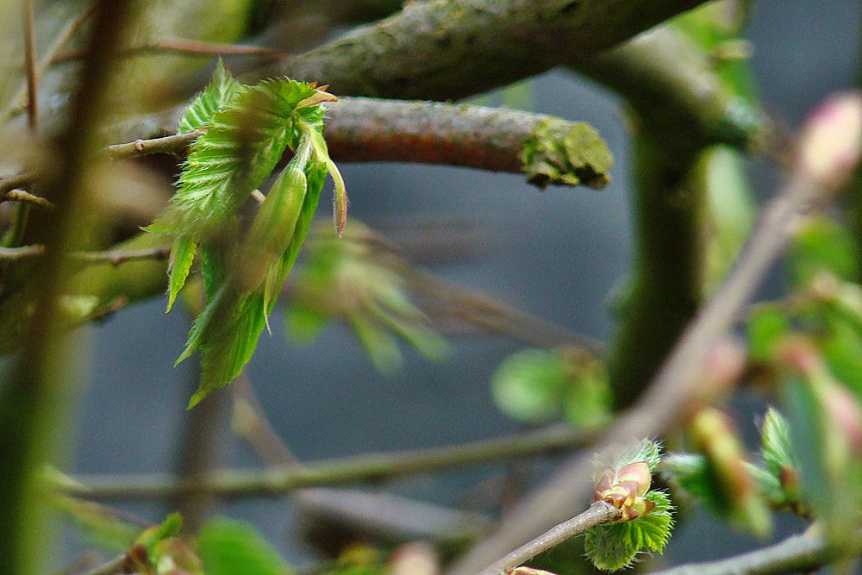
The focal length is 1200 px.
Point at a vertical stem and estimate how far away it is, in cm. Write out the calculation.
Location: (658, 264)
Opposite edges: (627, 406), (660, 132)
Size in the image = √((660 - 627)² + (406 - 132)²) = 276 px
Physical size ≈ 6.4 cm
Depth = focal length · physical size / size in the image = 1200 · 6.4 / 276 = 27.8 cm
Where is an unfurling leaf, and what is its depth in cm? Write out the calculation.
Location: (359, 296)
Opposite edges: (306, 250), (437, 359)
Size in the image = √((437 - 306)² + (359 - 250)²) = 170 px
Physical size ≈ 4.5 cm
Depth = focal length · physical size / size in the image = 1200 · 4.5 / 170 = 31.8 cm
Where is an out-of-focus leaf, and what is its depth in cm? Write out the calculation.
Location: (724, 209)
Opposite edges: (712, 292), (724, 146)
Size in the image = √((724 - 712)² + (292 - 146)²) = 146 px
Physical size ≈ 3.8 cm
Depth = focal length · physical size / size in the image = 1200 · 3.8 / 146 = 31.2 cm
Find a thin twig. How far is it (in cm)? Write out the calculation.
Location: (336, 469)
Opposite edges: (60, 490), (590, 439)
Size in the image = √((590 - 60)² + (490 - 439)²) = 532 px
Physical size ≈ 13.4 cm
Depth = focal length · physical size / size in the image = 1200 · 13.4 / 532 = 30.2 cm
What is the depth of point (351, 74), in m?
0.183
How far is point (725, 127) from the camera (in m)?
0.248
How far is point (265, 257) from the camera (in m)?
0.150
